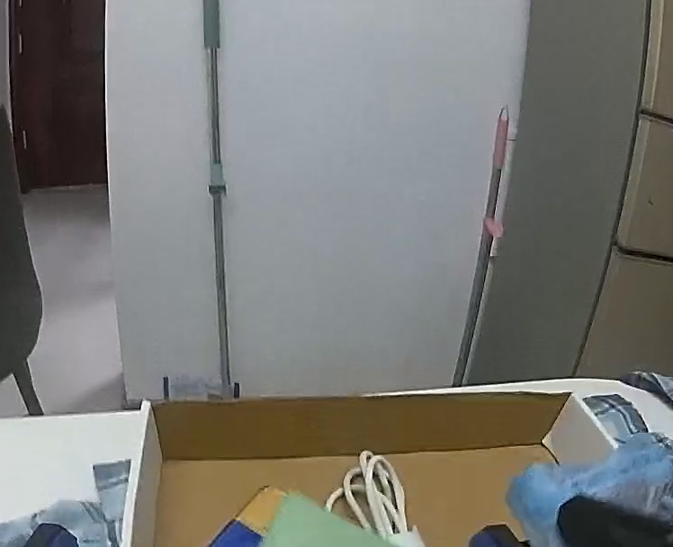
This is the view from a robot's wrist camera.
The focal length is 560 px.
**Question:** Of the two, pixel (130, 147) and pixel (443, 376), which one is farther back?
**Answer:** pixel (443, 376)

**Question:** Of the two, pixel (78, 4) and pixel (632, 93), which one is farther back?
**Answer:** pixel (78, 4)

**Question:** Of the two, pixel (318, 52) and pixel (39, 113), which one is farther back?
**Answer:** pixel (39, 113)

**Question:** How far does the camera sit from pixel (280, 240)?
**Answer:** 4.3 feet

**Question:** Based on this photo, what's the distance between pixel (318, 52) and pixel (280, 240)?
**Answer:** 1.5 feet

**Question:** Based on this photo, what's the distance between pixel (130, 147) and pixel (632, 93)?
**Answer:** 3.4 feet

